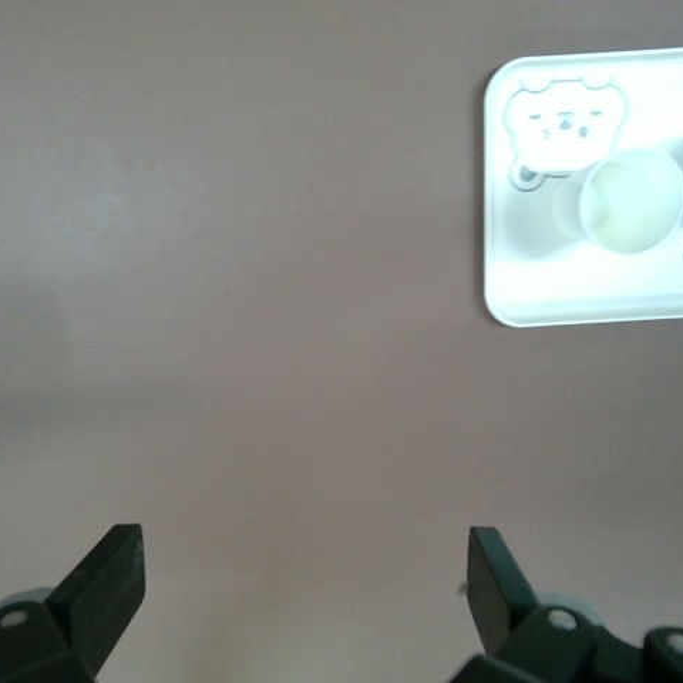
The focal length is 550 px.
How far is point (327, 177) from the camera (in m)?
0.473
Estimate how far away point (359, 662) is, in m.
0.586
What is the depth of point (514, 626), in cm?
11.1
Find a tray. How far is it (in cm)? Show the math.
Location: (507, 283)
Edges: (630, 51), (646, 319)
Span in pixels = √((646 − 630)² + (319 − 51)²) = 268 px
Real span ≈ 22.6 cm
Depth = focal length × real span / span in pixels = 550 × 22.6 / 268 = 46.4 cm
